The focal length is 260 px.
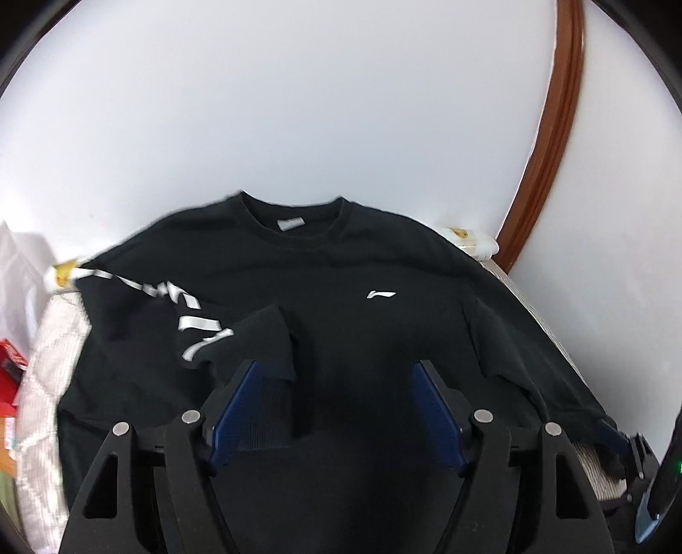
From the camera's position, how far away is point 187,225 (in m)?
0.32

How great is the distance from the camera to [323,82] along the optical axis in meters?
0.28

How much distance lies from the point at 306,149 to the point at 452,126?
271 mm

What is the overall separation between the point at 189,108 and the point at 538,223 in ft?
2.42

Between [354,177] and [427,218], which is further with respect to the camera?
[427,218]

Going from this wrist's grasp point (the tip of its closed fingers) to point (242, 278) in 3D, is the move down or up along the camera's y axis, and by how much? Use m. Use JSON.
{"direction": "up", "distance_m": 0.055}

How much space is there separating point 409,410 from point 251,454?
159 mm

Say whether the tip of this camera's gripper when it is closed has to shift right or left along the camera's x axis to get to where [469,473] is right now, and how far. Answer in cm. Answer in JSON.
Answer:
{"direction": "right", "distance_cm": 3.8}

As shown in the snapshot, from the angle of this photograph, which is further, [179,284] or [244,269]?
[244,269]

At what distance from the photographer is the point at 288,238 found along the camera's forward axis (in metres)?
0.37

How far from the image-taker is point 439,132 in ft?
1.24

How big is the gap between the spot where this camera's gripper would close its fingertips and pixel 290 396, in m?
0.12

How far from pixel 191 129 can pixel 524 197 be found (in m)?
0.69

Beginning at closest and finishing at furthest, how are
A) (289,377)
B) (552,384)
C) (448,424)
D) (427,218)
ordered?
(448,424) < (289,377) < (552,384) < (427,218)

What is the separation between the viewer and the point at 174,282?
0.989 ft

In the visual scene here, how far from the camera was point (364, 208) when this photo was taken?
1.333 feet

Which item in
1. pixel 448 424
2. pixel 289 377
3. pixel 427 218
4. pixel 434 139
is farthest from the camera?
pixel 427 218

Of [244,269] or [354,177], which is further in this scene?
[354,177]

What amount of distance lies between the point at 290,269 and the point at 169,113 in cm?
29.1

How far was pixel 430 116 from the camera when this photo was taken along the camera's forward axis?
352mm

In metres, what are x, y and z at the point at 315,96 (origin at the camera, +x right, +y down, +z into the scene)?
(-0.030, -0.274, 0.291)

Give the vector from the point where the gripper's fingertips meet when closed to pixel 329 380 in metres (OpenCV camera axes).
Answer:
(-0.007, 0.053, 0.128)

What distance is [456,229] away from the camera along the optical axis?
1.619 feet

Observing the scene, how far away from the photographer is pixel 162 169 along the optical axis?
0.29 metres

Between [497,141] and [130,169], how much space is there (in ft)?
2.20

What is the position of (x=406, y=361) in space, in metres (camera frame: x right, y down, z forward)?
(0.080, 0.077, 0.288)

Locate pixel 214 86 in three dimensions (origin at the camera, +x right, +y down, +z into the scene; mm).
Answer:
(-159, -270, 236)
